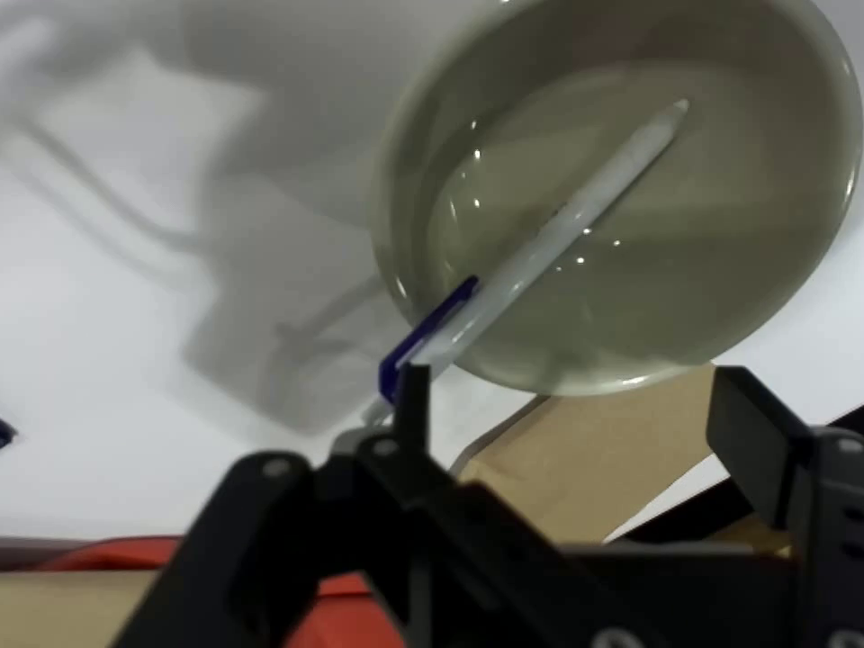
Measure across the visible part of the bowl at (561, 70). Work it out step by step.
Real size ≈ 12.8 cm
Edges: (373, 197), (850, 197)
Size in pixels = 850 - 373 = 477 px
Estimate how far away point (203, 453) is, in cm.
30.7
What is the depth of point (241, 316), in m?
0.262
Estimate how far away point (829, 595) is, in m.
0.076
